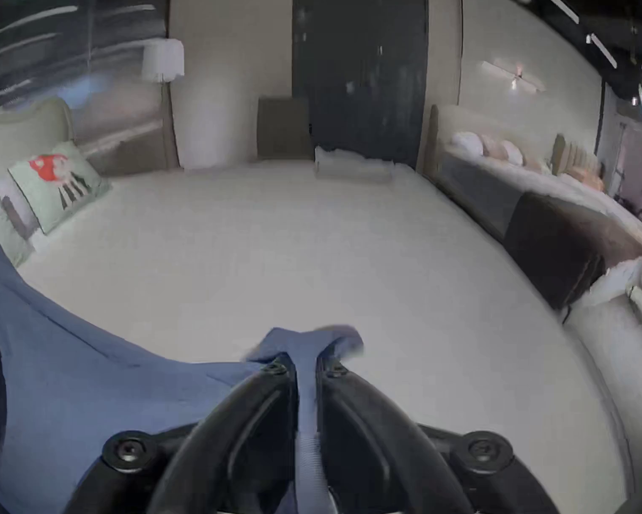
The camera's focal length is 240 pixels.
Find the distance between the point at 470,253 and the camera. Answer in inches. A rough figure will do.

~19in

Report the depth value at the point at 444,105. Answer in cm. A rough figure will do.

~209cm

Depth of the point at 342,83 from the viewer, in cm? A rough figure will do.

~206cm

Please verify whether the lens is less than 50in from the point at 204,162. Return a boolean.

false

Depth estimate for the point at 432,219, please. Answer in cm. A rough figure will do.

~61cm

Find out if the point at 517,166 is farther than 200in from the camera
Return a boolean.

false

